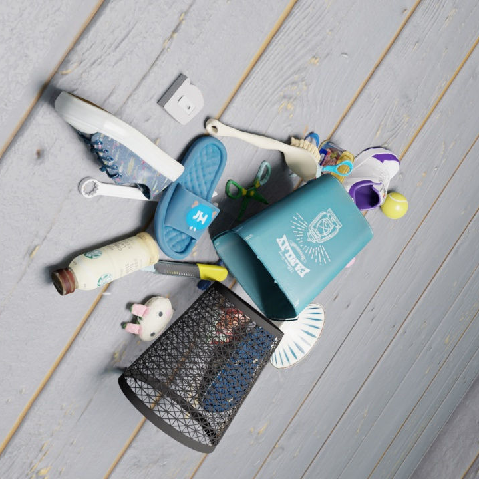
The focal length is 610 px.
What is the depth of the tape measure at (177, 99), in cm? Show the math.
Edges: (169, 87), (197, 114)
True span across the line of sight: about 6.0 cm
Span in the image = sqrt((197 - 169)^2 + (114 - 87)^2) = 39 px
Depth = focal length * true span / span in the image = 610 * 6.0 / 39 = 93.8 cm
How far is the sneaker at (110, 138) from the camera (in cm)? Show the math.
Edges: (53, 101), (165, 188)
True span across the line of sight: about 20.0 cm
Span in the image = sqrt((165 - 53)^2 + (188 - 101)^2) = 142 px
Depth = focal length * true span / span in the image = 610 * 20.0 / 142 = 85.9 cm
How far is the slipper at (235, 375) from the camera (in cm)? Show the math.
Edges: (265, 330), (210, 413)
True span across the line of sight: about 21.5 cm
Span in the image = sqrt((265 - 210)^2 + (413 - 330)^2) = 100 px
Depth = focal length * true span / span in the image = 610 * 21.5 / 100 = 131.2 cm
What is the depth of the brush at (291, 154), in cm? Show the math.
Edges: (207, 119), (319, 175)
True span across the line of sight: about 22.3 cm
Span in the image = sqrt((319 - 207)^2 + (175 - 119)^2) = 125 px
Depth = focal length * true span / span in the image = 610 * 22.3 / 125 = 108.8 cm
